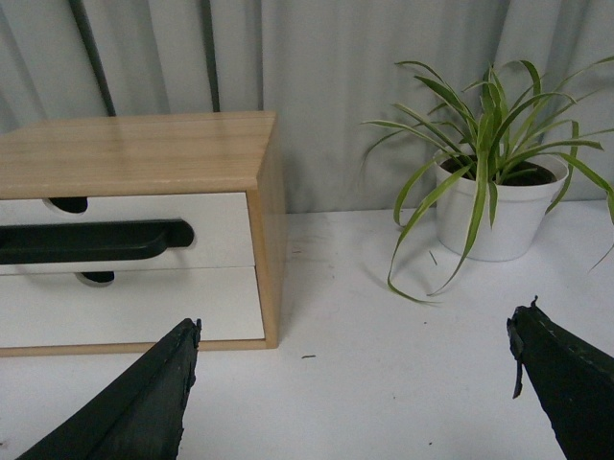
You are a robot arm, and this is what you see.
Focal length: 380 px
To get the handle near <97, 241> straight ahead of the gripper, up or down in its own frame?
down

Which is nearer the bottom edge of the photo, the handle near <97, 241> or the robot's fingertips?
the robot's fingertips

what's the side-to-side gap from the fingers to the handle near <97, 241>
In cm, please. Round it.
left: 19 cm

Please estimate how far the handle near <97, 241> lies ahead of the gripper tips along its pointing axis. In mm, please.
around 203 mm

